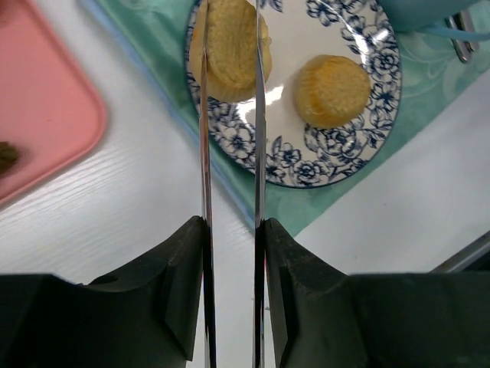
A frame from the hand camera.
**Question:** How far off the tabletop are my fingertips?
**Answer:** The drop is 12.3 cm.

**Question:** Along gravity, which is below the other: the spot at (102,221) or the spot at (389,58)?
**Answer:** It's the spot at (102,221).

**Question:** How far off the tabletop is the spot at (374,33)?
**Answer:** Its height is 1.7 cm.

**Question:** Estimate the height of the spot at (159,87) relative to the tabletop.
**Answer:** Its height is 1.6 cm.

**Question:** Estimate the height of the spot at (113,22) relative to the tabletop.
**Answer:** It's 1.8 cm up.

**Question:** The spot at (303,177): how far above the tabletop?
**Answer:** It's 1.8 cm up.

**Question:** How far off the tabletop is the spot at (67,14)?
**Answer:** It's 0.0 cm up.

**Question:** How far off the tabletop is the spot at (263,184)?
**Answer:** Its height is 1.8 cm.

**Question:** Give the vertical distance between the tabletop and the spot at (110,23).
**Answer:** It's 1.6 cm up.

